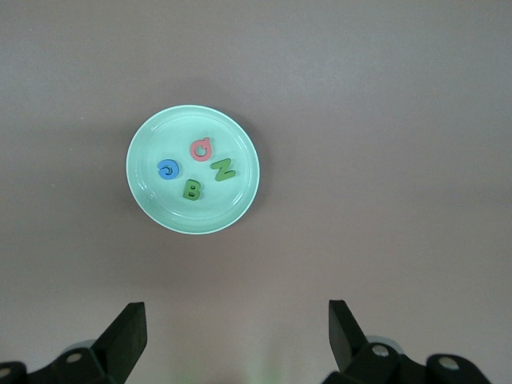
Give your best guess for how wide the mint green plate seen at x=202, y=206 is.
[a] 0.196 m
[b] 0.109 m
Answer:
[a]
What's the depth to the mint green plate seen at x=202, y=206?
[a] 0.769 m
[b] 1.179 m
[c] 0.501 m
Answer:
[c]
